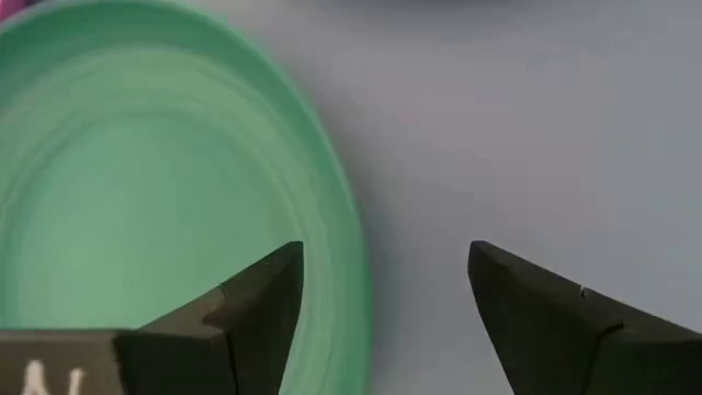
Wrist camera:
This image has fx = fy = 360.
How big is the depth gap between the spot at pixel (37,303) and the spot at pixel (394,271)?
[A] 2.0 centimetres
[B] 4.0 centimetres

B

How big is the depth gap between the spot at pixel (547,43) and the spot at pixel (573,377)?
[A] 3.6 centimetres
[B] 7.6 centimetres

B

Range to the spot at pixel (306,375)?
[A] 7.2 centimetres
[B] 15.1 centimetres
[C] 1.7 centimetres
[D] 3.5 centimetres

B

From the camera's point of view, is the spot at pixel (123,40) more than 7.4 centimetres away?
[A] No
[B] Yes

B

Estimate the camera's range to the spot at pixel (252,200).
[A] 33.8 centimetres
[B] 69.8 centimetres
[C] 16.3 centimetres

C

